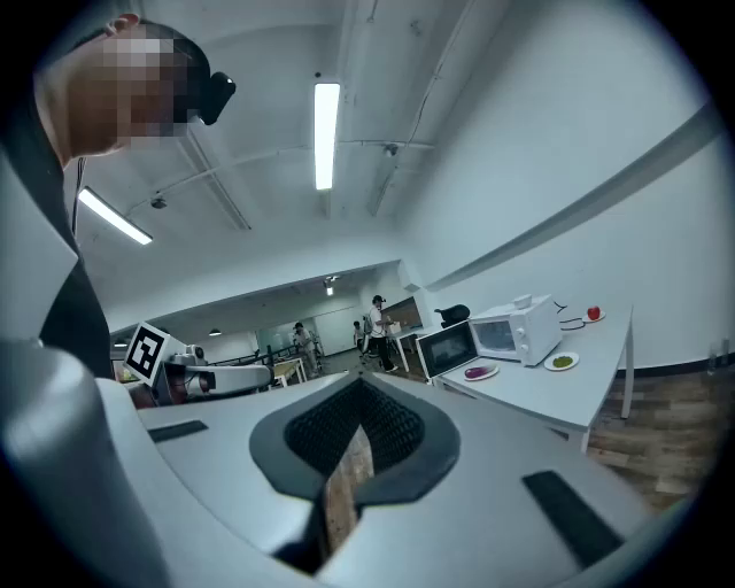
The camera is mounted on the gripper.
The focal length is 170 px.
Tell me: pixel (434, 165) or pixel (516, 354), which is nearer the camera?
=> pixel (516, 354)
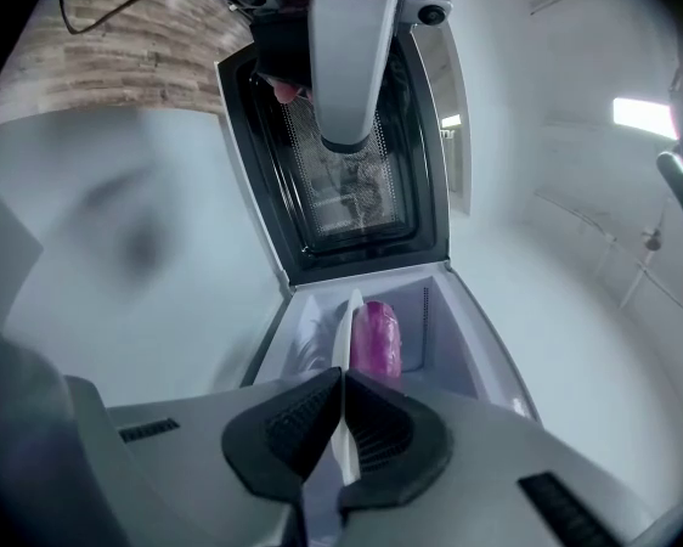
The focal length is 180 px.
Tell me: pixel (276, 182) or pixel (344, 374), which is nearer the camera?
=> pixel (344, 374)
